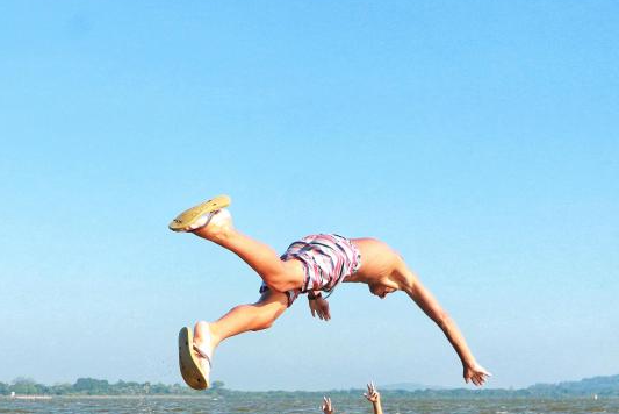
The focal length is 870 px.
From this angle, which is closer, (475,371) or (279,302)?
(279,302)

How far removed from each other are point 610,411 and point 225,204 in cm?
5758

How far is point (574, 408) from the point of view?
70409 mm

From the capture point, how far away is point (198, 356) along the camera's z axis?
281 inches

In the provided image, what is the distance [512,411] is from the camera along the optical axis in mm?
59481

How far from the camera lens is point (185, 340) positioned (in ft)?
23.4

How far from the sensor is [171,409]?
56.4 metres

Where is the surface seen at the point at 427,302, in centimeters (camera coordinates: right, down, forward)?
(129, 105, 943)

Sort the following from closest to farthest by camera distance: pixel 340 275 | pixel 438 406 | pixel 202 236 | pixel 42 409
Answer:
1. pixel 202 236
2. pixel 340 275
3. pixel 42 409
4. pixel 438 406

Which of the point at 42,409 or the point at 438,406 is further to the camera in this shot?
the point at 438,406

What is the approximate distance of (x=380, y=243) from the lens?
8843 millimetres

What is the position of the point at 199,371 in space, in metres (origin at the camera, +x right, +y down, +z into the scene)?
(-0.90, 1.34, 7.04)

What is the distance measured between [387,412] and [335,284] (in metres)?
48.6

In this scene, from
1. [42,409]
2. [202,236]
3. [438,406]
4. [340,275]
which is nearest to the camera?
[202,236]

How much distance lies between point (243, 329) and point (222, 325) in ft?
0.95

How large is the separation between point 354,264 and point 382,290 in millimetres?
882

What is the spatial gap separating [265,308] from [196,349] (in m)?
0.86

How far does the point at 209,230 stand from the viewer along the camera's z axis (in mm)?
6960

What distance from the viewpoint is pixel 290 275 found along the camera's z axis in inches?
301

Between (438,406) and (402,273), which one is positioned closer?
(402,273)

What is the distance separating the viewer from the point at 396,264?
8.93 m

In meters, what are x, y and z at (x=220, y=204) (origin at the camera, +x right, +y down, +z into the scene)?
(-0.73, -0.02, 7.11)

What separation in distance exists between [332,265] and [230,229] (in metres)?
1.40
